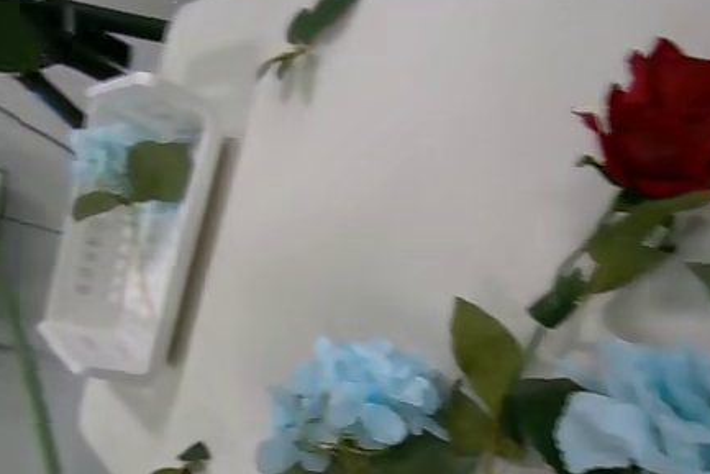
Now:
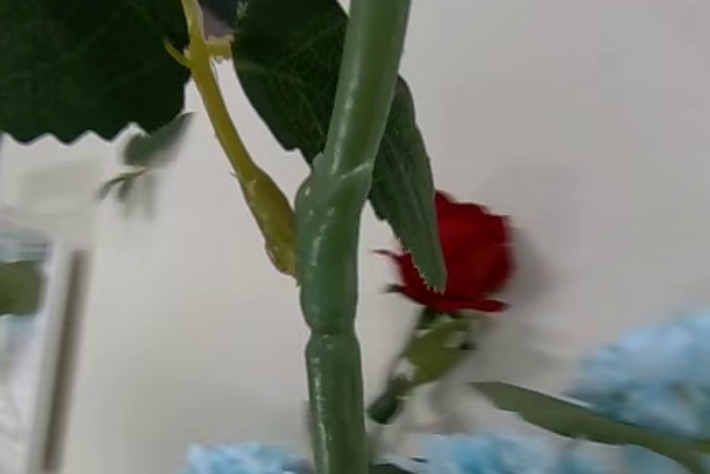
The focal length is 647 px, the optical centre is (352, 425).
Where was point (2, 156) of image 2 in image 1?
[170, 41]
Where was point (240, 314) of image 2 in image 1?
[389, 206]
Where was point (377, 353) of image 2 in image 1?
[546, 255]
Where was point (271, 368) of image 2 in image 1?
[416, 267]
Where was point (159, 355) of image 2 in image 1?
[297, 249]
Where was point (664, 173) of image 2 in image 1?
out of view
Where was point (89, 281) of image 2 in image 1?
[236, 170]
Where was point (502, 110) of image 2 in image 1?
out of view
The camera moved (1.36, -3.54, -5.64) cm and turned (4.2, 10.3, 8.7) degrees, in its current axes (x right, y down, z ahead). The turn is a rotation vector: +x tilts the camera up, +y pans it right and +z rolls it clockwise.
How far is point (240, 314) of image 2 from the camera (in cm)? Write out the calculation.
Match in image 1: (389, 206)
Lens distortion: small
Corrected for the turn = (389, 206) rotated by (-4.2, -10.3, -8.7) degrees = (243, 261)
Disparity in y = 261 - 314 = -53 px
Pixels from centre = 261 - 425 = -164 px
Depth = (focal length * move down - pixels from centre * move ahead) / disparity = (647 * (-3.54) - (-164) * (-5.64)) / (-53) = (-2290.38 - 924.96) / (-53) = -3215.34 / (-53) = 60.7 cm
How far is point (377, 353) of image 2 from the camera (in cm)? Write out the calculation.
Match in image 1: (546, 255)
Lens distortion: small
Corrected for the turn = (546, 255) rotated by (-4.2, -10.3, -8.7) degrees = (400, 292)
Disparity in y = 292 - 353 = -61 px
Pixels from centre = 292 - 425 = -133 px
Depth = (focal length * move down - pixels from centre * move ahead) / disparity = (647 * (-3.54) - (-133) * (-5.64)) / (-61) = (-2290.38 - 750.12) / (-61) = -3040.5 / (-61) = 49.8 cm
